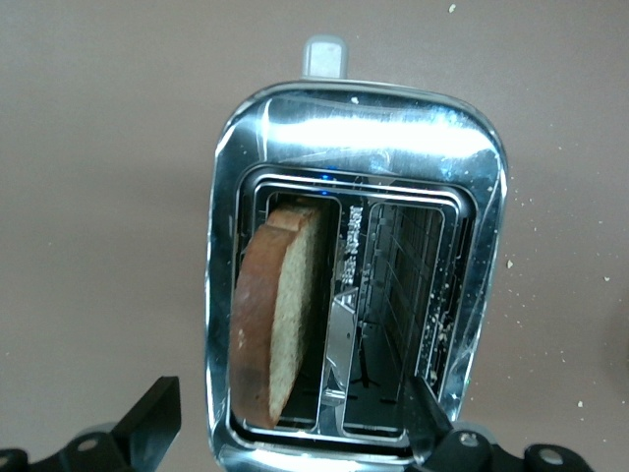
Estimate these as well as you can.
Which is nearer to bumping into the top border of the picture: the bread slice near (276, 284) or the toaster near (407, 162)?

the toaster

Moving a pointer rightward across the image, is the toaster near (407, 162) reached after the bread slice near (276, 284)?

yes

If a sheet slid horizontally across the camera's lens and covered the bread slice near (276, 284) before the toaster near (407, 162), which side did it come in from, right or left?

left

